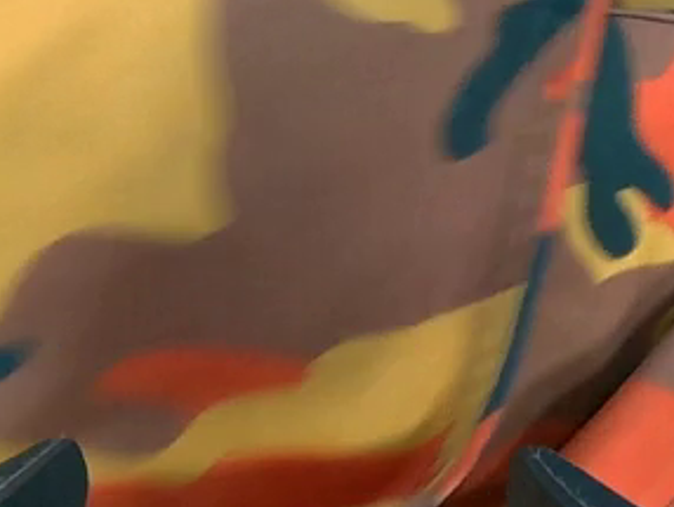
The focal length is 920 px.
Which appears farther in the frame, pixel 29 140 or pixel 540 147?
pixel 540 147

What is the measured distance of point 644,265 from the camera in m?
0.247

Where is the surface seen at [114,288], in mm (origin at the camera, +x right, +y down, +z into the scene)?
(-52, 9, 214)

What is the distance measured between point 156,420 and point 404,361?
0.063m

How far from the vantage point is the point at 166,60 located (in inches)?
8.34

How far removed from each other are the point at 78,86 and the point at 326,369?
87mm

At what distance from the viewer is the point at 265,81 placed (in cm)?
22.1

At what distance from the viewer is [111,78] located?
0.685 feet

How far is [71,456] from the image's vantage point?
146mm

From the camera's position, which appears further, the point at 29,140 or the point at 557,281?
the point at 557,281

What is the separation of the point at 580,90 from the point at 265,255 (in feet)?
0.299

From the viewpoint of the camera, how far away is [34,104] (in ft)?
0.677

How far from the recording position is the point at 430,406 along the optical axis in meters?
0.236

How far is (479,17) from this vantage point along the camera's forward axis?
9.23 inches

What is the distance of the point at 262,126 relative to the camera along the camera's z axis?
0.727 ft

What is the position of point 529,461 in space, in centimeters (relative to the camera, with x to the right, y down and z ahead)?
(2.9, 3.2, 13.8)

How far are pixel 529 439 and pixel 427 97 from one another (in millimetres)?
94

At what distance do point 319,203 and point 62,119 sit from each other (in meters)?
0.063

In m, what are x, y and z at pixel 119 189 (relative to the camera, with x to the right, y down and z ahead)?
(-0.049, -0.014, 0.212)

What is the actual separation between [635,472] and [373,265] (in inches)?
3.33
